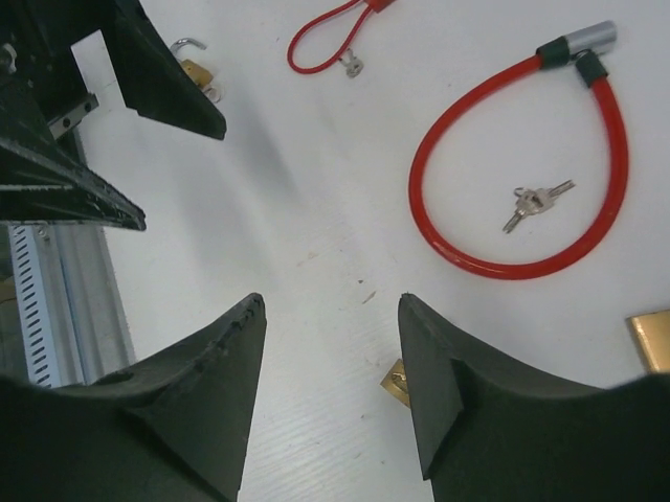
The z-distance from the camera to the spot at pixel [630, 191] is 326mm.
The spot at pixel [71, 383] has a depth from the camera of 411mm.
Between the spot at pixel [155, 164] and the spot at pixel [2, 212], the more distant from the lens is the spot at pixel [155, 164].
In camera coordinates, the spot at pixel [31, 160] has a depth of 186mm.
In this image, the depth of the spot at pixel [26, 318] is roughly 450mm.
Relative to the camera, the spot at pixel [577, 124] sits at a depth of 352mm.
